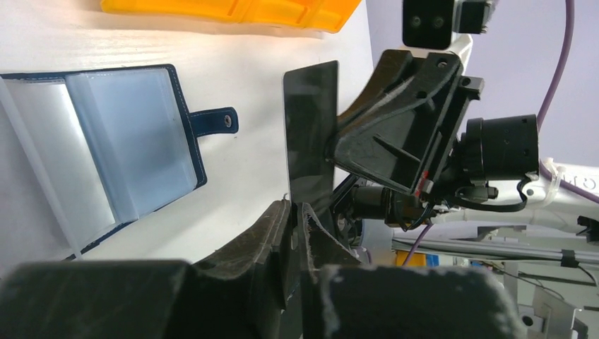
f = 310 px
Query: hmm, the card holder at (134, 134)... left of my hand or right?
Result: Confirmed: left.
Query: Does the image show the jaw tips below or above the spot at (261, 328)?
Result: The jaw tips appear above the spot at (261, 328) in the image.
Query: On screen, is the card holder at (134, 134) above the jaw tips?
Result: Yes.
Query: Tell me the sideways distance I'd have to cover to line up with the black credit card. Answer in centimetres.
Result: Estimate: 0.8 cm to the right.
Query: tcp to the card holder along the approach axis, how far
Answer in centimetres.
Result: It's 6.8 cm.
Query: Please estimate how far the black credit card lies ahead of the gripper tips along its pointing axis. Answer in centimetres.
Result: 3.0 cm.
